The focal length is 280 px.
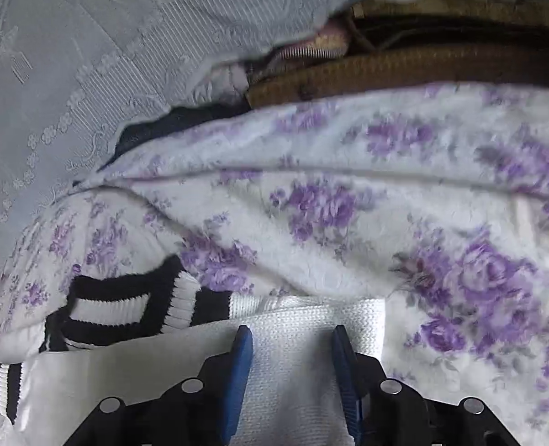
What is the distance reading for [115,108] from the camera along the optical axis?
44.0 centimetres

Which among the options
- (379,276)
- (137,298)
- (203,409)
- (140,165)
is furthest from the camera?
(140,165)

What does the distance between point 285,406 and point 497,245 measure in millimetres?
115

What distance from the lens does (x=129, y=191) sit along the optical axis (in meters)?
0.282

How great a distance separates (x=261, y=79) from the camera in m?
0.400

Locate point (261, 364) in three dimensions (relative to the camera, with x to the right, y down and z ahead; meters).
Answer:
(-0.006, 0.057, 0.104)

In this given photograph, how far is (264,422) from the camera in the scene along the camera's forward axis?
0.313 feet

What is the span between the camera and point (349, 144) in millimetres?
159

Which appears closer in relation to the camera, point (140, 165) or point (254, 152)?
point (254, 152)

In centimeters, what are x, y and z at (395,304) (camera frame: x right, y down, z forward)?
(5.2, 3.4, 11.0)

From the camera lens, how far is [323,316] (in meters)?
0.109

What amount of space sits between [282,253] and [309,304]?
3.6 centimetres

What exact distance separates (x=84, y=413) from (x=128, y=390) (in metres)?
0.057

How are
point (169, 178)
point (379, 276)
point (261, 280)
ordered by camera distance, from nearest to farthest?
point (379, 276) → point (261, 280) → point (169, 178)

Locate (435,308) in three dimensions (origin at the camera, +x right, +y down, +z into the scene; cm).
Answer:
(6.8, 3.4, 10.0)

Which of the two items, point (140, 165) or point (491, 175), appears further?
point (140, 165)

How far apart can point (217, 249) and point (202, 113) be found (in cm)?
35.9

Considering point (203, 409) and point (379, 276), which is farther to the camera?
point (379, 276)

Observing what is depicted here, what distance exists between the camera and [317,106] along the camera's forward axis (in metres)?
0.204

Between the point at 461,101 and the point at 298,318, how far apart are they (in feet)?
0.597

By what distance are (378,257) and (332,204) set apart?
0.039m

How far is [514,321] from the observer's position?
0.076m

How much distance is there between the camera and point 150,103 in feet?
1.439
